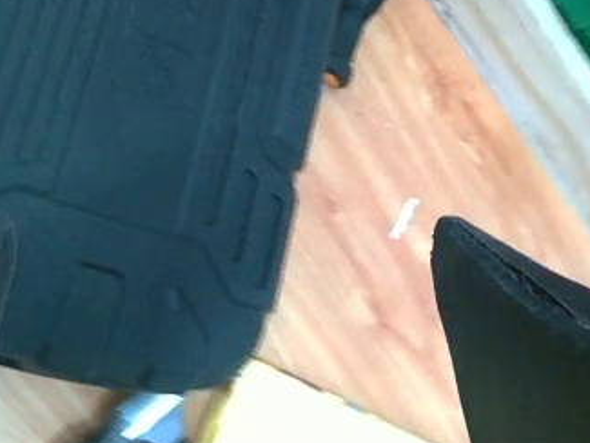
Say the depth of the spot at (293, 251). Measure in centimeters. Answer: Approx. 32.7 cm
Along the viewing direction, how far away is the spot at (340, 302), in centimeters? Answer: Approx. 34.2 cm
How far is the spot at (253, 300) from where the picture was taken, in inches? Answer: Approx. 9.3 in
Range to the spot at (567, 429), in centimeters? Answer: Approx. 9.3 cm
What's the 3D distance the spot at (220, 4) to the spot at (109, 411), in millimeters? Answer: Approx. 158 mm
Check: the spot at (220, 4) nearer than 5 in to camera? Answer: No
